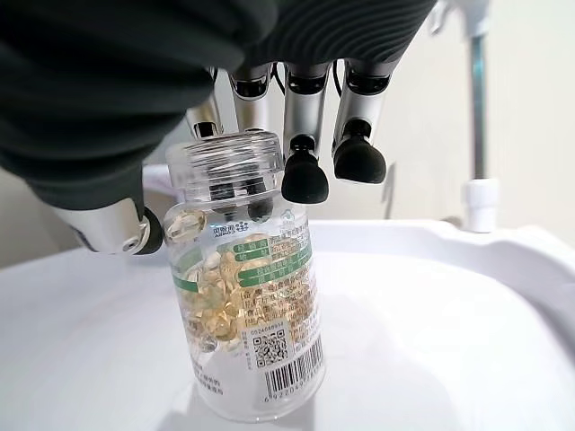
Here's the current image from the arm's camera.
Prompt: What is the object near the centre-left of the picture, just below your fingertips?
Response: It is a clear bottle with a printed label, holding small golden capsules.

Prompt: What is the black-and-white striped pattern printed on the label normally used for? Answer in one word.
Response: Scanning

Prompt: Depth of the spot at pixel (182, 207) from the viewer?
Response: 8.5 centimetres

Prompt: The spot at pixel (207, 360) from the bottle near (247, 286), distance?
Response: 3.0 centimetres

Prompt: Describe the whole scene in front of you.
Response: Your dark robotic hand, with silver finger segments and black fingertips, reaches down from the top of the view around a clear bottle of golden capsules. The bottle stands on a smooth white surface with a rounded edge. Behind it is a pale wall, with a blurry upright post on the right.

